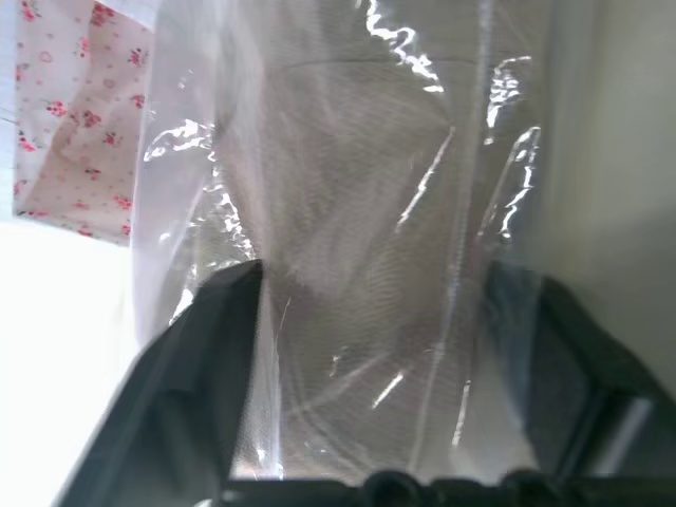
Question: Verify: the point at <40, 323> has smaller depth from the camera than the point at <577, 261>.
1: No
2: Yes
Answer: 1

Question: Verify: the point at <560, 335> has smaller depth from the camera than the point at <324, 305>.
1: No
2: Yes
Answer: 2

Question: Compute the depth of the point at <369, 463> in camera coordinates.
1: 16 cm
2: 5 cm
3: 9 cm
Answer: 3

Question: What's the length of the vector from the point at <459, 156> to the point at <560, 335>? A rough figure will do.
Answer: 4 cm

Question: How far into the scene is the point at <395, 57>, counting from the camera?
1: 9 cm
2: 19 cm
3: 40 cm
Answer: 1

